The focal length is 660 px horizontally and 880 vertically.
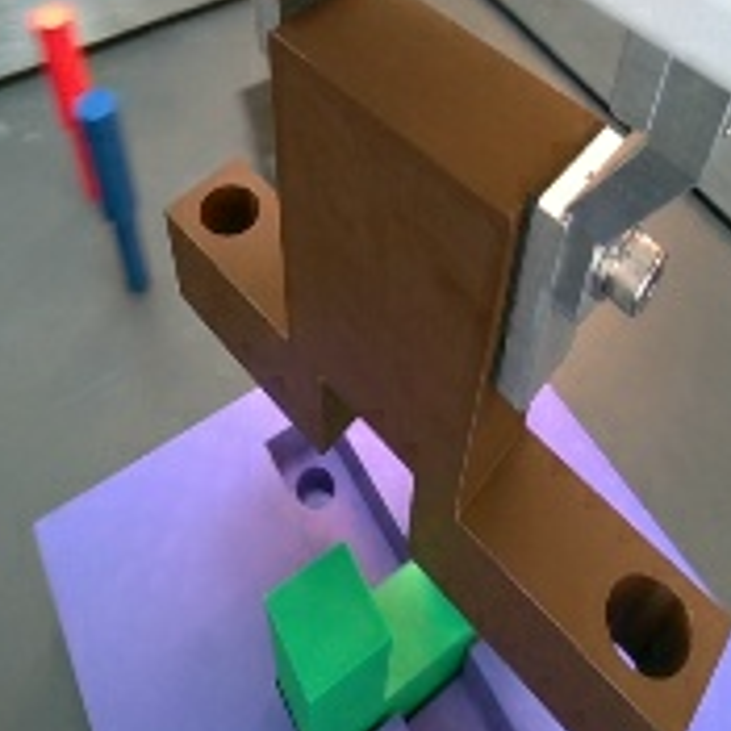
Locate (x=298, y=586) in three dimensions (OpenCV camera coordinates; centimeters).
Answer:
(-2.1, 5.3, 20.9)

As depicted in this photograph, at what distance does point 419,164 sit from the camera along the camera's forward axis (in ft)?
0.411

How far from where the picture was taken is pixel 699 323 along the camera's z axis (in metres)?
0.417

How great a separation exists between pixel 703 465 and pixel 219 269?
28.9 cm

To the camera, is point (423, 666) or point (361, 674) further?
point (423, 666)

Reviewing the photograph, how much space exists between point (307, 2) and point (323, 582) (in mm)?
129

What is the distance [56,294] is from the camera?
0.415m

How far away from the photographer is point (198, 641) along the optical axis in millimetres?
254

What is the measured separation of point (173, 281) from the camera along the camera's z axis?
16.65 inches

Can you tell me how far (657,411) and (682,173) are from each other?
31.4 centimetres

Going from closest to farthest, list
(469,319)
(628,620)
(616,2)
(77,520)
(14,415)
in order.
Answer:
1. (616,2)
2. (469,319)
3. (628,620)
4. (77,520)
5. (14,415)

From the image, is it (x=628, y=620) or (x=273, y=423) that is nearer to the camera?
(x=628, y=620)

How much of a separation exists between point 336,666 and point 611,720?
3.13 inches

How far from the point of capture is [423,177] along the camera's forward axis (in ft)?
0.413

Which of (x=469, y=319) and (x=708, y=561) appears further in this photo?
(x=708, y=561)

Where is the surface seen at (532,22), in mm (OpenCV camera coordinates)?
(147, -226, 576)

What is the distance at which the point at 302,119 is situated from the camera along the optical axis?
147mm

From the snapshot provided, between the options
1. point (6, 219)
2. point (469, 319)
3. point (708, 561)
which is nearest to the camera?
point (469, 319)

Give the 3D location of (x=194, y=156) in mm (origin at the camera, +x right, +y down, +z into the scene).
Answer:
(-126, -116, 486)

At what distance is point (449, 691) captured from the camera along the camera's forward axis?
268 mm

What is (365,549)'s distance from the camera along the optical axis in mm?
298

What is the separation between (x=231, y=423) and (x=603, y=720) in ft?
0.637

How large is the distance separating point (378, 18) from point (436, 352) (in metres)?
0.058
